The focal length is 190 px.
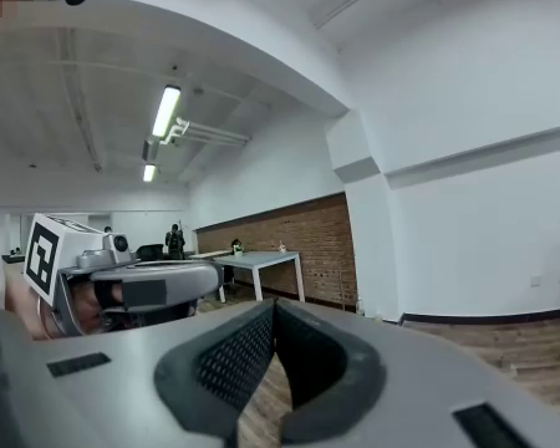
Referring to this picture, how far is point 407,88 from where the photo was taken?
1.27 m

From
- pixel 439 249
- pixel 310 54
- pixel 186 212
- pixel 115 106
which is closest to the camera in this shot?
pixel 310 54

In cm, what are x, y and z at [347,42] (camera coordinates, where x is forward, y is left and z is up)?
(156.4, -81.4, 209.5)

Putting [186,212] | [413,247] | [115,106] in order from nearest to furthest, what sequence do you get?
[413,247] < [115,106] < [186,212]

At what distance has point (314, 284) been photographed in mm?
2504

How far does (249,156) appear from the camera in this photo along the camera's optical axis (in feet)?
10.55

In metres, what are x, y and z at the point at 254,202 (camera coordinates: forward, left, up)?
(3.194, 0.440, 0.372)

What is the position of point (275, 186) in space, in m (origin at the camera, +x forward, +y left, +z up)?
(2.761, 0.065, 0.566)

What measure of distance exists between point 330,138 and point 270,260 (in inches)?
61.72

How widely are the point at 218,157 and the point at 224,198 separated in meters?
1.05

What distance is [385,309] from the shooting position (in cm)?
163.2

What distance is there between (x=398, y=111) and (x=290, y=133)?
1457mm

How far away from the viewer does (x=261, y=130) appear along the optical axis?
2907mm

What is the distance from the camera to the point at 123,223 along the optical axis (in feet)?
15.15

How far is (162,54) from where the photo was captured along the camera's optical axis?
5.176ft

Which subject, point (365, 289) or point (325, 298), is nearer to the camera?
point (365, 289)

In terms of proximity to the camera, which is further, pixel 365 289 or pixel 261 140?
pixel 261 140

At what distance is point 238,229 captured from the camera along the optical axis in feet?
12.76

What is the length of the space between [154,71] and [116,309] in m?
2.85

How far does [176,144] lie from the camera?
297.2 cm

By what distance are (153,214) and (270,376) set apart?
5716mm

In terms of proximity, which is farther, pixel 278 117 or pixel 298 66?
pixel 278 117

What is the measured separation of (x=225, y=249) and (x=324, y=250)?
2.72m
